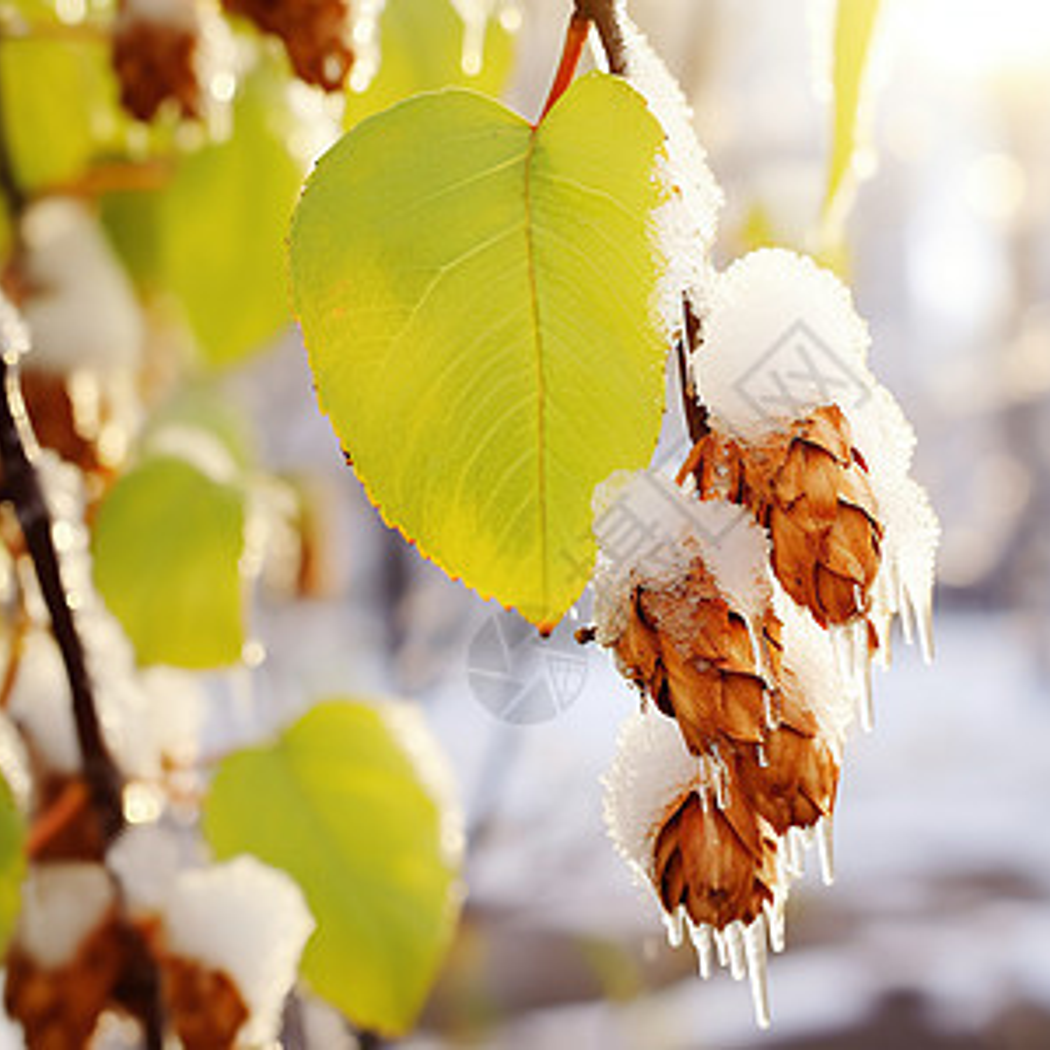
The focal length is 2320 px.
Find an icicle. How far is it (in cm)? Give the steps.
Pixel: (757, 971)
Opposite edges: (754, 922), (764, 1027)
Apparent size = √((764 - 754)² + (1027 - 922)²) = 105 px
True size ≈ 1.2 cm
Depth = focal length × true size / apparent size = 2320 × 1.2 / 105 = 26.5 cm
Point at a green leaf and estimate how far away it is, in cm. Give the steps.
Pixel: (488, 327)
Opposite edges: (481, 96), (502, 600)
Apparent size = √((502 - 481)² + (600 - 96)²) = 504 px
True size ≈ 5.4 cm
Depth = focal length × true size / apparent size = 2320 × 5.4 / 504 = 24.9 cm
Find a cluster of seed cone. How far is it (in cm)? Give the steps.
Pixel: (750, 673)
Opposite edges: (701, 946), (792, 421)
Apparent size = √((792 - 701)² + (946 - 421)²) = 533 px
True size ≈ 5.9 cm
Depth = focal length × true size / apparent size = 2320 × 5.9 / 533 = 25.7 cm
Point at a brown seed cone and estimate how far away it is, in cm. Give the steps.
Pixel: (803, 509)
Opposite edges: (715, 432), (866, 607)
Apparent size = √((866 - 715)² + (607 - 432)²) = 231 px
True size ≈ 2.5 cm
Depth = focal length × true size / apparent size = 2320 × 2.5 / 231 = 25.1 cm
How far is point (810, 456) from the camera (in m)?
0.256
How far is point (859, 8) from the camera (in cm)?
26.9
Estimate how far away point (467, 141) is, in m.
0.254
